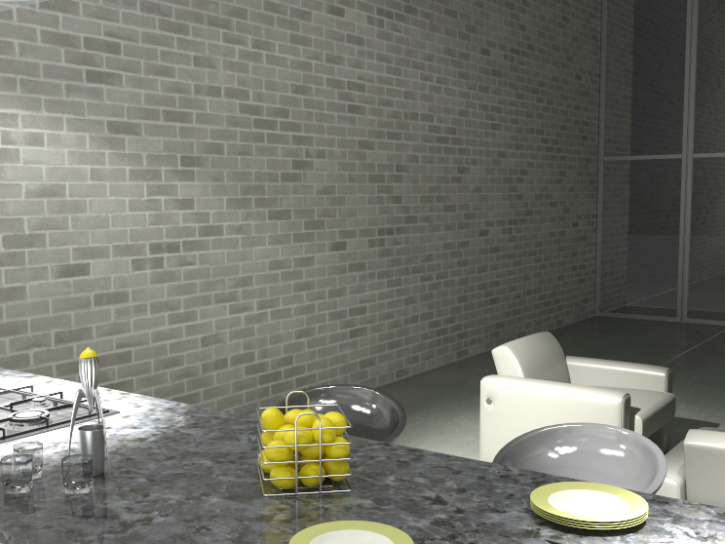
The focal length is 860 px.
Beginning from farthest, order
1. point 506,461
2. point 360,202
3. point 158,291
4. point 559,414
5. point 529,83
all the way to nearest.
point 529,83 → point 360,202 → point 158,291 → point 559,414 → point 506,461

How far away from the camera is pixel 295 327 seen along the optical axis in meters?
6.23

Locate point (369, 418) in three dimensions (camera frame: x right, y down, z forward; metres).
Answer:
(0.02, 0.50, 2.96)

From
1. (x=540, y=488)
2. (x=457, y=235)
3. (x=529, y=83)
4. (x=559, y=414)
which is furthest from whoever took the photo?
(x=529, y=83)

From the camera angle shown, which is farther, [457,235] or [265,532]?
[457,235]

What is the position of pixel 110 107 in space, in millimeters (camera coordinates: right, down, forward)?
(-1407, -917, 4792)

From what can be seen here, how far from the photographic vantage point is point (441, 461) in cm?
201

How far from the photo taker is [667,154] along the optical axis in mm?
10639

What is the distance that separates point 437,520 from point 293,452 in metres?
0.40

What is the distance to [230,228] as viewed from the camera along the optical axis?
18.5 ft

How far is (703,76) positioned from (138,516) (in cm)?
1013

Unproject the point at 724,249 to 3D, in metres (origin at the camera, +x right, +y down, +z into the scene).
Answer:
(4.25, -0.27, 10.35)

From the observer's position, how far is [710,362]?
8.23 meters

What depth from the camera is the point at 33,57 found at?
438 cm

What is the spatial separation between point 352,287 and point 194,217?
180 centimetres

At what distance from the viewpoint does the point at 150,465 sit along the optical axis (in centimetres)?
197

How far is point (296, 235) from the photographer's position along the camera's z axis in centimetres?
620

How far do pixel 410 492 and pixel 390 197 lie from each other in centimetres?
550

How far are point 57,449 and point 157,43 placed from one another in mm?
3480

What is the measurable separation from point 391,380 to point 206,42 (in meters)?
3.29

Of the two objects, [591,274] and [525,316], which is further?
[591,274]

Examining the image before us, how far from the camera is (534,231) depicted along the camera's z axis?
9.62 metres

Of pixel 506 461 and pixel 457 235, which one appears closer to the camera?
pixel 506 461
